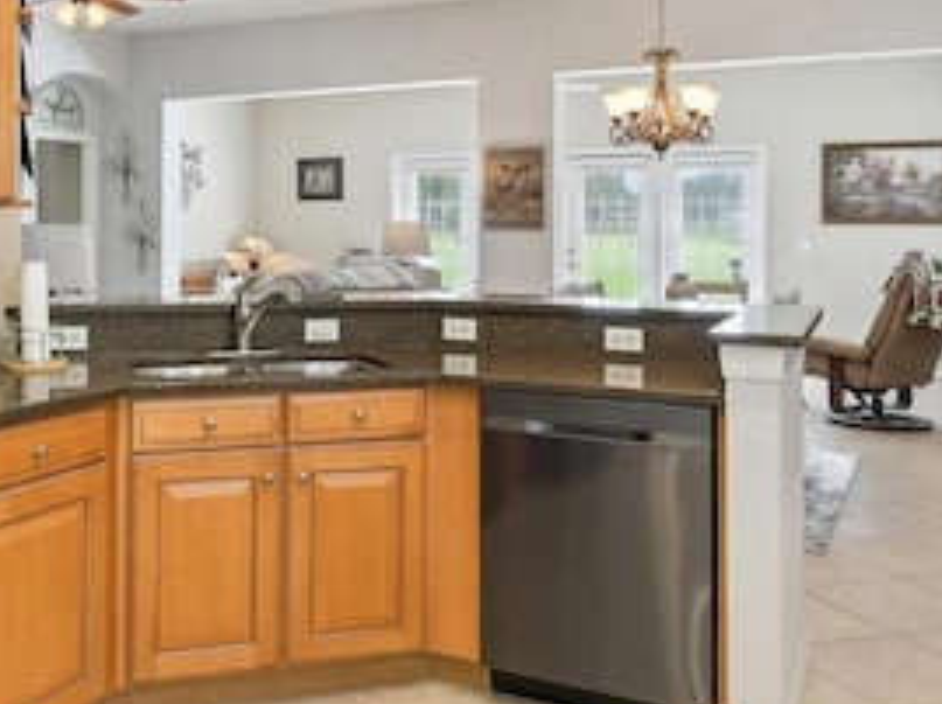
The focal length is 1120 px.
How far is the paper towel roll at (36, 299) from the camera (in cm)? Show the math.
Endpoints: (33, 259), (33, 331)
True size ≈ 19.8 cm
Size in pixels = 331 − 259 = 72 px
Depth = focal length × true size / size in pixels = 1120 × 19.8 / 72 = 308.0 cm
